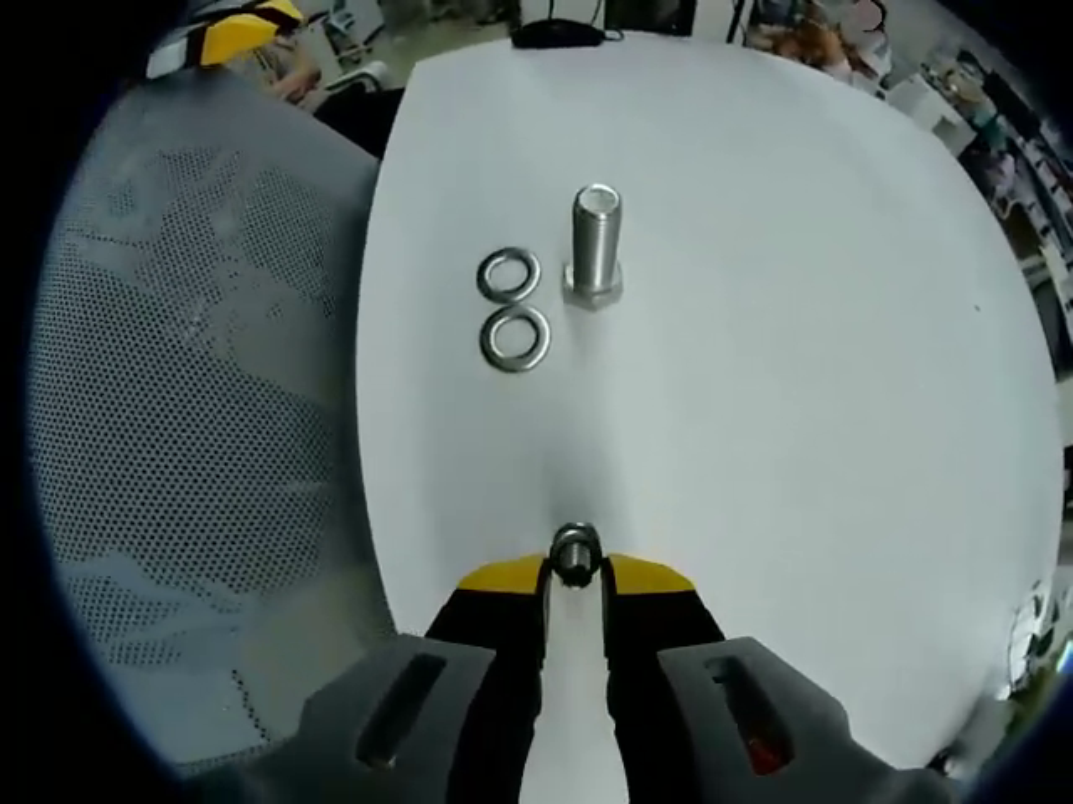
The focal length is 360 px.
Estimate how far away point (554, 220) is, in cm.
19.5
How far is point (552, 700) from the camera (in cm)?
13.9
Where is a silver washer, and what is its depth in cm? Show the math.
Pixel: (512, 364)
Opposite edges: (480, 339), (549, 339)
Apparent size = 549 - 480 = 69 px
Actual size ≈ 3.6 cm
Depth = focal length * actual size / apparent size = 360 * 3.6 / 69 = 18.8 cm
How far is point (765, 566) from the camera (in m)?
0.150
